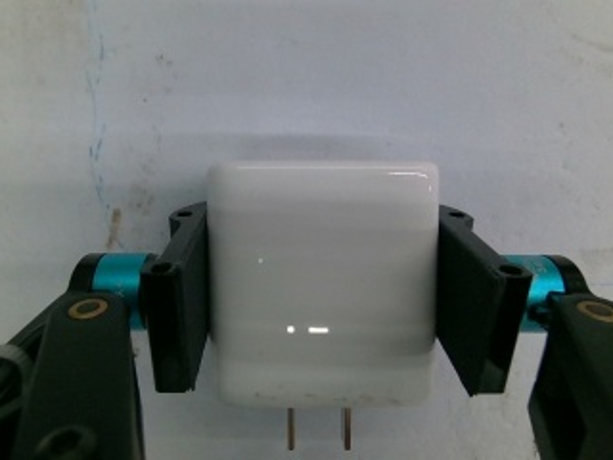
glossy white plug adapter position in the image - 324,288
